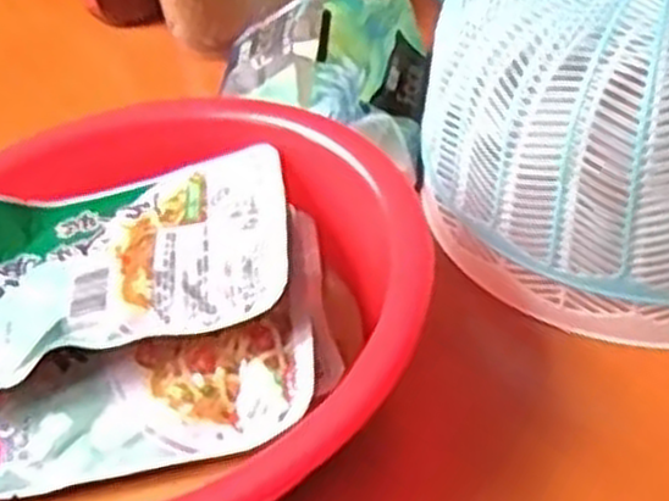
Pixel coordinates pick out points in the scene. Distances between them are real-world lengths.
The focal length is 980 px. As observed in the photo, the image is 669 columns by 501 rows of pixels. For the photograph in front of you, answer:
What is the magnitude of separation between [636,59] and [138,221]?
0.222m

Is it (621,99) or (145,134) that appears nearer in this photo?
(621,99)

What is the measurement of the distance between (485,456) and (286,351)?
3.65 inches

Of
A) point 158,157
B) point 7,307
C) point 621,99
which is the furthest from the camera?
point 158,157

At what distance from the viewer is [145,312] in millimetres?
387

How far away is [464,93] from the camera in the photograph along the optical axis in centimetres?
43.9

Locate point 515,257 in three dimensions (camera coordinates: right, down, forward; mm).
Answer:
(80, 3, 429)

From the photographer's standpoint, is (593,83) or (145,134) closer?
(593,83)

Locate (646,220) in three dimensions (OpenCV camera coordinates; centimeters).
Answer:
(12.5, -1.2, 38.3)

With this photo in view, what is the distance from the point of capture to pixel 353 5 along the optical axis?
0.539 meters

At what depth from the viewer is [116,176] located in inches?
18.28

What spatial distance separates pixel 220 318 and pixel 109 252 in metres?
0.068

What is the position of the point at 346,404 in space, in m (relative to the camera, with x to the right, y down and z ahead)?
(0.004, 0.052, 0.333)

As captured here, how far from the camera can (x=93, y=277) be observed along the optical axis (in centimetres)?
40.5

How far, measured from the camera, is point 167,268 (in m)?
0.404

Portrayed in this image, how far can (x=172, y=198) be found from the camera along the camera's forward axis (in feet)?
1.469

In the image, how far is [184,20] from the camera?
0.635 meters

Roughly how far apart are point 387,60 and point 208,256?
6.99 inches

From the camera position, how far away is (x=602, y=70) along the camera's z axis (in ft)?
1.256

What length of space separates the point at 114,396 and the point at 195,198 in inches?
3.94

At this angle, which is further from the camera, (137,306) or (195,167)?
(195,167)

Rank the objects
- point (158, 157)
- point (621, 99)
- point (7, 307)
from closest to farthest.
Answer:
point (621, 99) < point (7, 307) < point (158, 157)

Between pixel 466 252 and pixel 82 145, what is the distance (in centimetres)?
18.6
